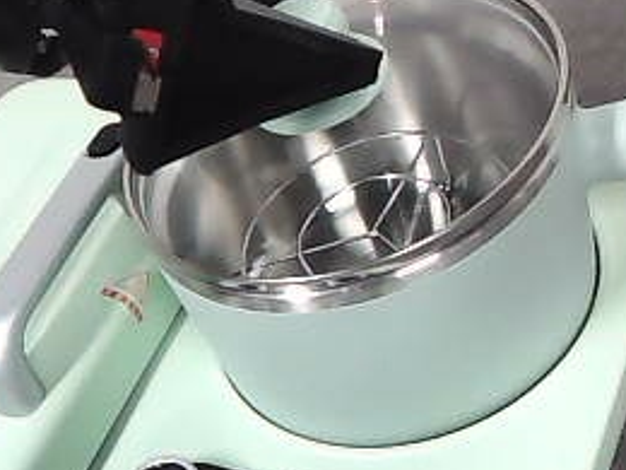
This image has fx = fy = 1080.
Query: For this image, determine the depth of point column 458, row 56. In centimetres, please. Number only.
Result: 38.9
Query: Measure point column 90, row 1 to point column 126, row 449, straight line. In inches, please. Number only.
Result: 7.6
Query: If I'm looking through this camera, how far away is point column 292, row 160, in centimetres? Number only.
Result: 39.9
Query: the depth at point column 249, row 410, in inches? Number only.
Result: 16.7
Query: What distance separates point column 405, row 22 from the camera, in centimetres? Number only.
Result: 40.2
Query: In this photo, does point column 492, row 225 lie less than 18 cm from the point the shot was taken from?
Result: No
